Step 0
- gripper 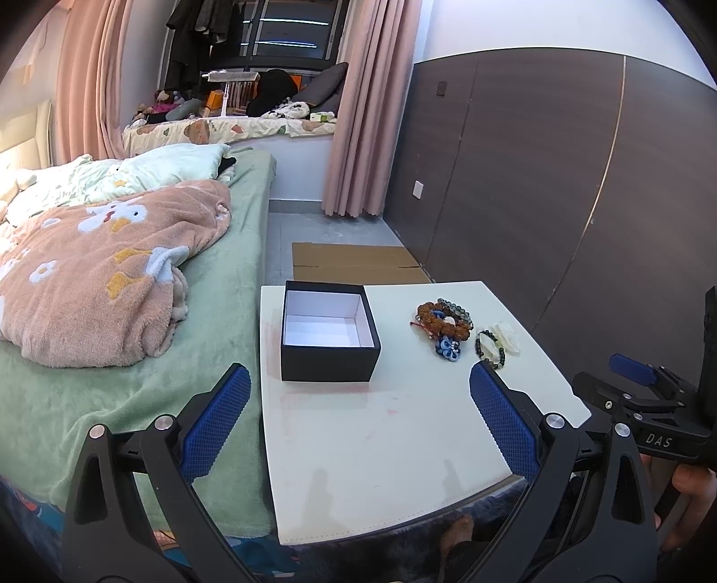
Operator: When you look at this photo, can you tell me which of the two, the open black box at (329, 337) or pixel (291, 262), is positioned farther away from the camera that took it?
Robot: pixel (291, 262)
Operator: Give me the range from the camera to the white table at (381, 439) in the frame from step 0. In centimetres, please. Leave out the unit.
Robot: 25.7
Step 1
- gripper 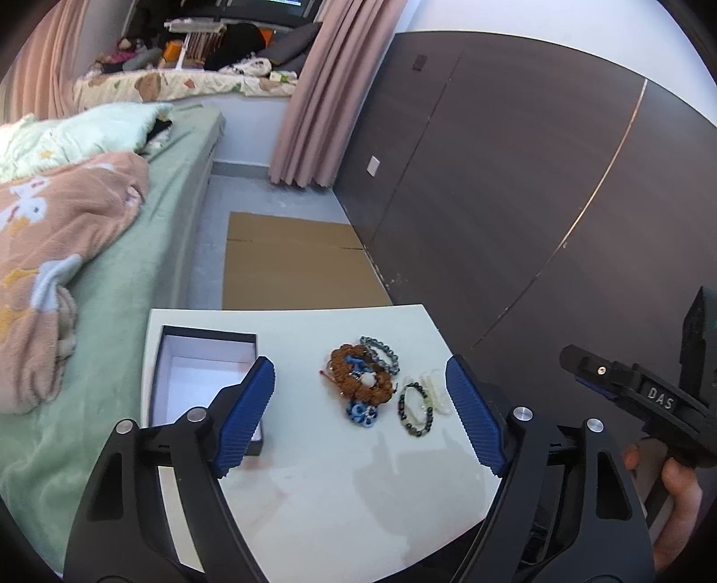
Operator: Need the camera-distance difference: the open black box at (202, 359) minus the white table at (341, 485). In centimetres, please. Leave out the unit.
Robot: 3.9
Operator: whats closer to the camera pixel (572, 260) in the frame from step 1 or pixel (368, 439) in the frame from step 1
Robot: pixel (368, 439) in the frame from step 1
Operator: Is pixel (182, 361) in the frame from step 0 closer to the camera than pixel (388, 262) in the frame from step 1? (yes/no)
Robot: yes
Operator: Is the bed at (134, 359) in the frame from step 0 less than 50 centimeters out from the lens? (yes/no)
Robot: yes
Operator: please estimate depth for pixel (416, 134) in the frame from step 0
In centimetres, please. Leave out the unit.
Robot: 147.3
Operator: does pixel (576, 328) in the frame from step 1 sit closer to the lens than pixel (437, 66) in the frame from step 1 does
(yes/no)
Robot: yes
